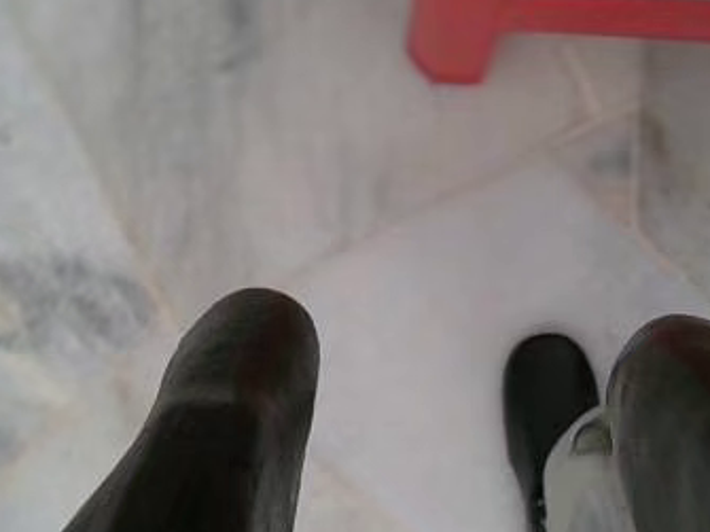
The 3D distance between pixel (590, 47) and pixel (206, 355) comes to 24.5 inches.
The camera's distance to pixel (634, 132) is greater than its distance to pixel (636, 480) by 21.7 inches.
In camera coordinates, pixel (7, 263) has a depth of 28.2 inches.
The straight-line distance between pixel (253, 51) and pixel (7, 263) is 10.3 inches.
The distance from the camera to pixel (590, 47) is 25.8 inches.
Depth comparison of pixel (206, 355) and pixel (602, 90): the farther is pixel (602, 90).
